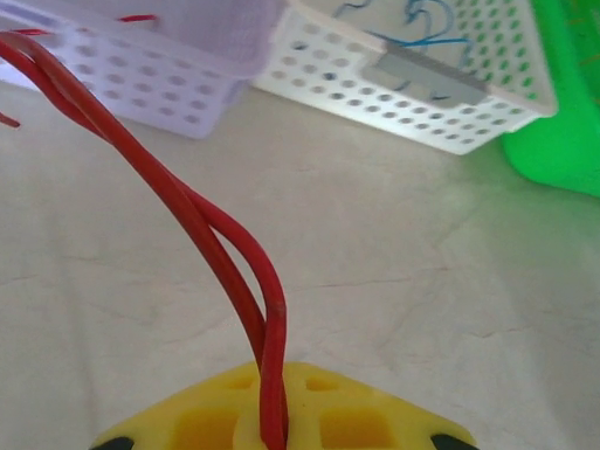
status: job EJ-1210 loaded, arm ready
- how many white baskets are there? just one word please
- one
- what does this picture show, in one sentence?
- a yellow gripper with red cable in front of it, over a pale surface with some plastic baskets at the back.
- Estimate the distance from the camera to the white basket near (412, 95). In cm, please. Roughly is fine.
- 31 cm
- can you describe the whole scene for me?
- a yellow gripper is at the bottom of the view with red cable running up from it to the left. behind it on a pale surface are a light purple basket and a white basket with blue wires in it. something bright green sits at the right edge.
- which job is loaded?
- job EJ-1210
